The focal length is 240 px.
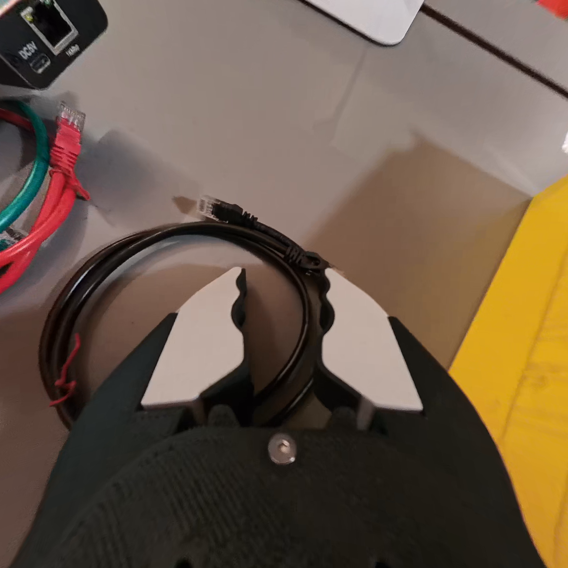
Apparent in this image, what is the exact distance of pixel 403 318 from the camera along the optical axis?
169 mm

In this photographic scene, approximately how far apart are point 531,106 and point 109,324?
0.460 m

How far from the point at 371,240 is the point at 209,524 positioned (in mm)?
178

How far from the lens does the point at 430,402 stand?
0.064 metres

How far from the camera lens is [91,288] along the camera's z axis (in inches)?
5.12

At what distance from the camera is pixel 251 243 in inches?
6.19

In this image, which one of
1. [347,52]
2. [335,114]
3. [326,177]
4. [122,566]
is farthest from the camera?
[347,52]

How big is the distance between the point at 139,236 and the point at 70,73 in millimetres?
146

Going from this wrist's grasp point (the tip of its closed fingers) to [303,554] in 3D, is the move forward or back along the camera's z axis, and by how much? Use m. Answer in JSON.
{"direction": "back", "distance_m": 0.108}

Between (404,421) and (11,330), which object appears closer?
(404,421)

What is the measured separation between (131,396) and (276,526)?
0.155ft

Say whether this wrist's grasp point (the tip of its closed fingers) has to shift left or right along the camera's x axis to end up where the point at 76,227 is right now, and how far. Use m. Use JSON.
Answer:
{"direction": "left", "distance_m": 0.127}

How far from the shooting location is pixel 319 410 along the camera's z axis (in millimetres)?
142

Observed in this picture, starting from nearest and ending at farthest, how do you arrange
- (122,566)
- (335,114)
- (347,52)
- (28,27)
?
(122,566) < (28,27) < (335,114) < (347,52)

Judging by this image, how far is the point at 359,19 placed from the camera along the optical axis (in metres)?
0.250

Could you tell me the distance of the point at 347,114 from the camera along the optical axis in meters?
0.215

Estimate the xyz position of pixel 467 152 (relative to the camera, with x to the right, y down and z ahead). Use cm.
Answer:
(17.6, -12.6, 22.9)

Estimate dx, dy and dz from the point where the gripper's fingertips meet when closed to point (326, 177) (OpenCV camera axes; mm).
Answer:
(34, -79, 46)

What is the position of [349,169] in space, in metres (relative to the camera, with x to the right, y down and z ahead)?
(0.054, -0.095, 0.198)

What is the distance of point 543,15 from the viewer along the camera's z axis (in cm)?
33.3

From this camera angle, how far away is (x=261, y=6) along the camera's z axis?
23.3 cm

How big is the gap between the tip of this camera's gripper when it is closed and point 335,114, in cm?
16.5

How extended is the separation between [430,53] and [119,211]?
0.355m

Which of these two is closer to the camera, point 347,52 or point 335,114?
point 335,114

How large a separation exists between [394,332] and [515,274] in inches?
5.98

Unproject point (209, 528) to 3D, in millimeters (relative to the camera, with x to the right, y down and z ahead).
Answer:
(-13, 41, 40)
